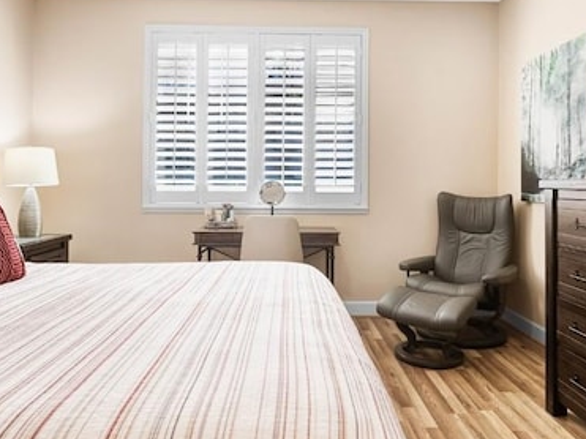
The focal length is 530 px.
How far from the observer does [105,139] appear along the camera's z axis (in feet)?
14.7

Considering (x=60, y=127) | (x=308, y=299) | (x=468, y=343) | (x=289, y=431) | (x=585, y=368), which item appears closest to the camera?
(x=289, y=431)

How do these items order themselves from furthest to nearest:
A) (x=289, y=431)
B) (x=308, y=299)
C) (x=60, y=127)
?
(x=60, y=127) > (x=308, y=299) > (x=289, y=431)

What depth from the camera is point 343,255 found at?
4575 mm

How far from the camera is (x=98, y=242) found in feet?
14.9

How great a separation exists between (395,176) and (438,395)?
6.86 feet

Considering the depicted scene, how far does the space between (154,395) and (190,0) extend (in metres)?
4.07

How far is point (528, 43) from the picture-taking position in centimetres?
395

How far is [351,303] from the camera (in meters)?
4.59

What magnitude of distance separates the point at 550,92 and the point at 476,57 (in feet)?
3.56

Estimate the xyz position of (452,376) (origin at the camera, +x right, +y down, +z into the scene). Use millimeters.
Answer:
(947, 923, 3208)

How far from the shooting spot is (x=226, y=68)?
4.44 metres

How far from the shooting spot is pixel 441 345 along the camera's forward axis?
11.6 ft

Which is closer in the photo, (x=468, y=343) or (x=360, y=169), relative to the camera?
(x=468, y=343)

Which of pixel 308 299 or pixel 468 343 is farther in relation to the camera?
pixel 468 343

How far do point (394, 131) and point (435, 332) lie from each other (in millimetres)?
1909

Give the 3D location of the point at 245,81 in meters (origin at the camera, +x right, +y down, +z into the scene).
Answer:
(-0.41, -1.19, 4.45)

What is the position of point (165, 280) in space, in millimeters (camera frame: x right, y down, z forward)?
(-546, 255, 2285)

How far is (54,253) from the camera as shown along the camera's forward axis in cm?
372

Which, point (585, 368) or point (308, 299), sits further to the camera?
point (585, 368)

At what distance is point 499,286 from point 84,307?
3.10 meters

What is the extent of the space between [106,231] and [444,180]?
294 centimetres

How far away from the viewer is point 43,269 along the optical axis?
103 inches
